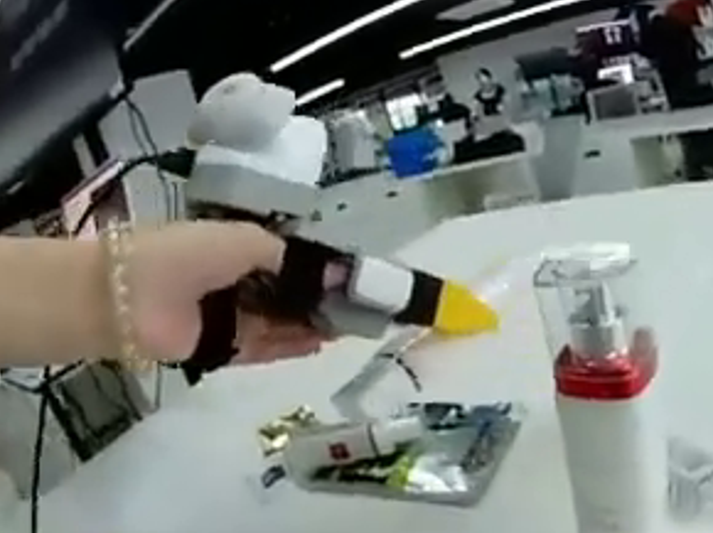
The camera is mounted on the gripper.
Q: If I'm looking through this camera, how far away is the spot at [97, 89]? A rough figure will do. Write numbers in words.
A: six hundred forty-eight millimetres
Q: If I'm looking through this camera, how far away is the spot at [679, 504]? A rough figure will do. Write numbers in words.
A: two hundred twenty-five millimetres
Q: If I'm looking through this camera, how far away is the spot at [301, 497]? A rough figure will do. Write numbers in words.
A: three hundred eighty-five millimetres
Q: If I'm looking through this camera, how far away is the spot at [43, 517]? A rough figure will do. Write numbers in words.
A: four hundred ninety millimetres
Q: If I'm looking through this camera, how far away is the spot at [674, 70]? A rough figure will do. Write numbers in words.
A: three thousand three hundred fifty-six millimetres
Q: If I'm looking through this camera, how far away is the spot at [679, 362]? A rough figure will do. Write numbers in words.
A: three hundred sixty-six millimetres
Q: From the camera, how far is the spot at [18, 170]? A rough figure will do. Write numbers in words.
A: eight hundred seven millimetres
Q: How distant is the spot at [301, 497] from the spot at [679, 504]? A rough figure will do. Write numbers in words.
A: two hundred eighty-three millimetres
